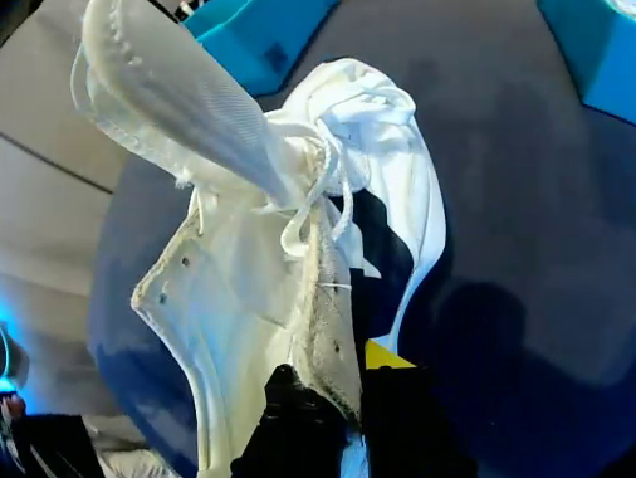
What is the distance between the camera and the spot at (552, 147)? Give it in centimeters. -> 16.8
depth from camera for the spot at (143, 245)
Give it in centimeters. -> 41.9
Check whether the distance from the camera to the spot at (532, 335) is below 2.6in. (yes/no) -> No
